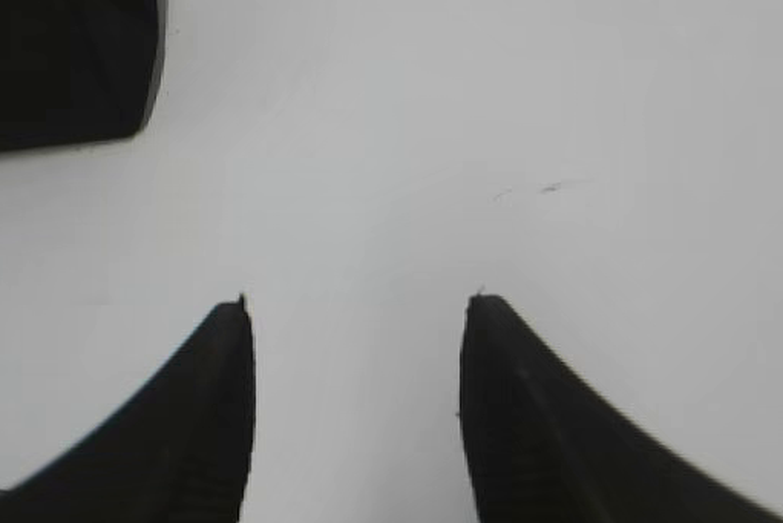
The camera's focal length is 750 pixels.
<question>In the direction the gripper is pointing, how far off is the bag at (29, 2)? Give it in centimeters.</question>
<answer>Around 25.6 centimeters</answer>
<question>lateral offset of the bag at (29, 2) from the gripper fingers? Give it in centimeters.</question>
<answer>Left 14.5 centimeters</answer>
